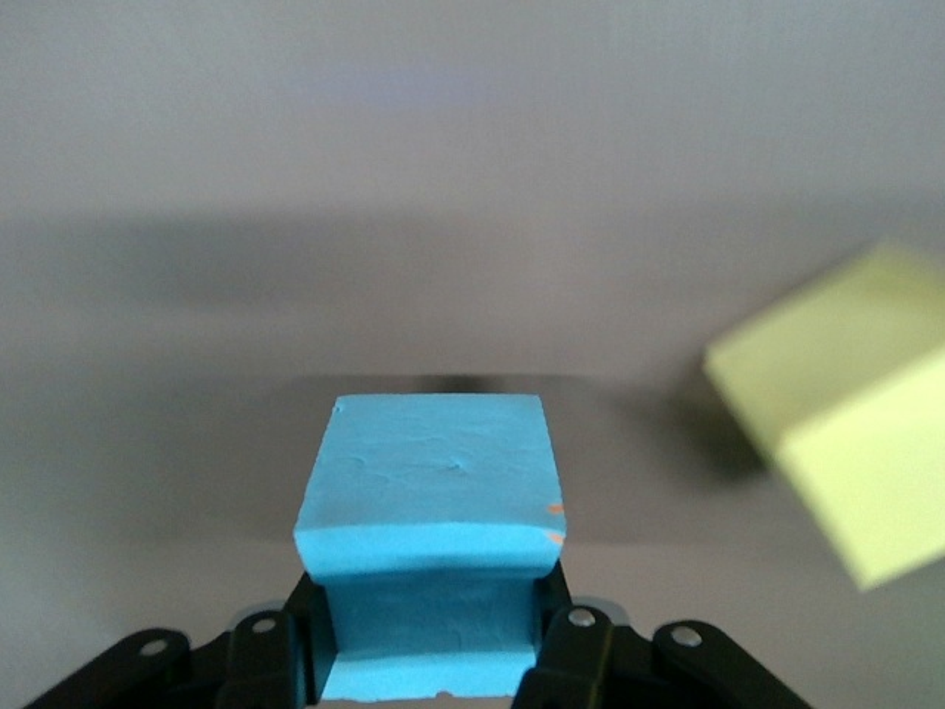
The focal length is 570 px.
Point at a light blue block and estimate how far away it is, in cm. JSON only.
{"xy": [431, 523], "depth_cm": 12.2}
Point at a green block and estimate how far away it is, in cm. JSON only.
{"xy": [832, 377], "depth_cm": 16.2}
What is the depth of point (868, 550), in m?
0.16
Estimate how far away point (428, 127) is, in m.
0.18
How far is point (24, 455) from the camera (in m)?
0.24
